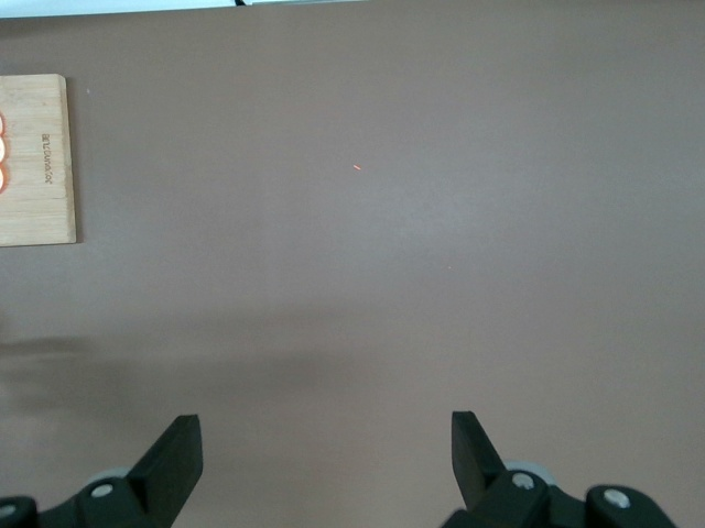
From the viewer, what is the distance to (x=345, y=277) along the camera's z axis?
619 millimetres

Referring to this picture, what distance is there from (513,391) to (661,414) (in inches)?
8.72

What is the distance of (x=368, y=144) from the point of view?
2.011 feet

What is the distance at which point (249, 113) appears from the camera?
2.010 ft

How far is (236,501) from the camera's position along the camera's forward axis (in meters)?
0.629

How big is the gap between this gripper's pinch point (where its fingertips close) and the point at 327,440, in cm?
50.4

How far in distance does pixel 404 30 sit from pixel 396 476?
2.138ft

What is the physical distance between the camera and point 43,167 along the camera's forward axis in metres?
0.598

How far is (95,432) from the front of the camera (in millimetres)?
628

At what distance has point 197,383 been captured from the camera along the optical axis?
24.62 inches

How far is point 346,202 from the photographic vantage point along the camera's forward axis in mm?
616

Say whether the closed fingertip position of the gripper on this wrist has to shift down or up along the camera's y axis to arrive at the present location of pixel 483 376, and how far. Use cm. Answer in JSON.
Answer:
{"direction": "down", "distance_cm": 10.3}

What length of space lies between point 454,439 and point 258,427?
1.775 ft

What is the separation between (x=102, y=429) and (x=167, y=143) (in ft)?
1.426

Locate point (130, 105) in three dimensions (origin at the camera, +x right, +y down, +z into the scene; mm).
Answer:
(-326, -234, 613)

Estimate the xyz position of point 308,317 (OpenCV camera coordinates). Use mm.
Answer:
(-67, 75, 621)

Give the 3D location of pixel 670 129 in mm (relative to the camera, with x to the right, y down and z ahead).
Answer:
(454, -197, 609)

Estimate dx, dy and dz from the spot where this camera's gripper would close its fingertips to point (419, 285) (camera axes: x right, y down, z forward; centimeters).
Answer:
(10.3, -3.1, 45.5)

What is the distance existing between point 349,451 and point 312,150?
17.51 inches

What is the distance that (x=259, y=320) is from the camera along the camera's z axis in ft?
2.041

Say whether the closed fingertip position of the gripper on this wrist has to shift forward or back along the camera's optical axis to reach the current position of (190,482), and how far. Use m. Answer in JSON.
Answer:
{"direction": "back", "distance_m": 0.025}

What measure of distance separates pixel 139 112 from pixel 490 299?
578 millimetres
